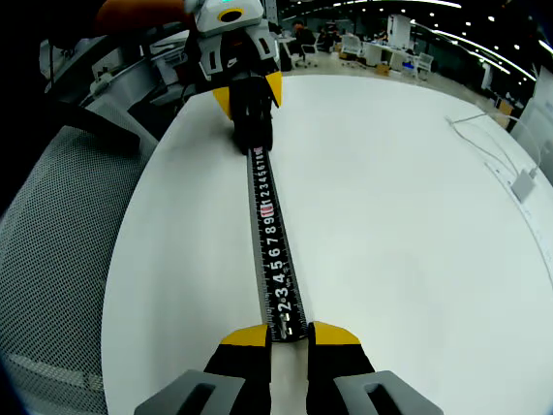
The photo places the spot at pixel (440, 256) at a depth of five inches.
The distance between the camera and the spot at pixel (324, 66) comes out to one hundred fifteen inches.
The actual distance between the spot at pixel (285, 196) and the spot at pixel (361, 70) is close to one hundred fifty-four inches.
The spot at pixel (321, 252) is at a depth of six inches.
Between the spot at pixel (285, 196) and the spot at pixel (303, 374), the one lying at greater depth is the spot at pixel (285, 196).
